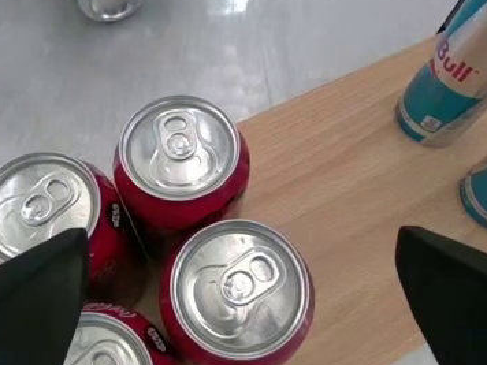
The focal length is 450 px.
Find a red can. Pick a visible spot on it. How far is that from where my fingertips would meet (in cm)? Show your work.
Where the fingertips would meet: at (246, 255), depth ~ 10.9 cm
Red can: at (235, 300), depth ~ 17.6 cm
Ahead = object depth - fingertip depth = 17.6 - 10.9 = 6.7 cm
Right of the fingertips ~ 0.2 cm
Down from the fingertips ~ 2.9 cm
Total distance = sqrt(ahead**2 + right**2 + down**2) = sqrt(6.7**2 + 0.2**2 + 2.9**2) = 7.3 cm
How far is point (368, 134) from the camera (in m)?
0.34
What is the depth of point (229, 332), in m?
0.17
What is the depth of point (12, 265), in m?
0.08
